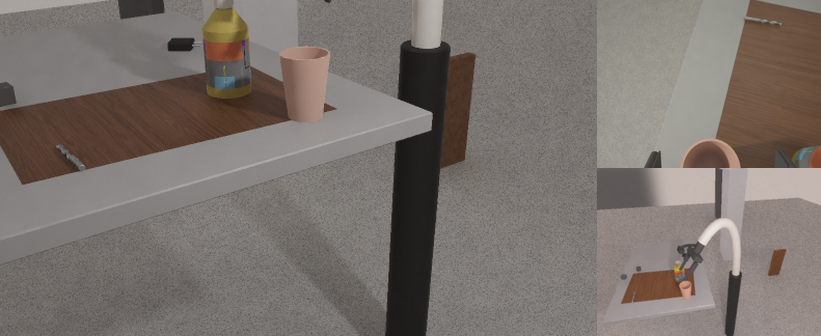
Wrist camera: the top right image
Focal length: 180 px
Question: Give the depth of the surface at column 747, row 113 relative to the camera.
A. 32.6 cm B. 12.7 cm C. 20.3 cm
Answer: A

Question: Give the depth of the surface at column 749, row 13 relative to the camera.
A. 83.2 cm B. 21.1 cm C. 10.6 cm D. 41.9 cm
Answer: D

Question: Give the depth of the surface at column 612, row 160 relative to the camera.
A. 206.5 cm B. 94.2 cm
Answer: B

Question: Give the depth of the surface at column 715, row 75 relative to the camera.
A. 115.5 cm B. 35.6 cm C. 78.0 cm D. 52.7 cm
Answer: B

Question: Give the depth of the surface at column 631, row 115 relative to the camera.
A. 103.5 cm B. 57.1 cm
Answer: A

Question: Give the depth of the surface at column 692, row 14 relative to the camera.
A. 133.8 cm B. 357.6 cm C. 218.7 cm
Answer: A

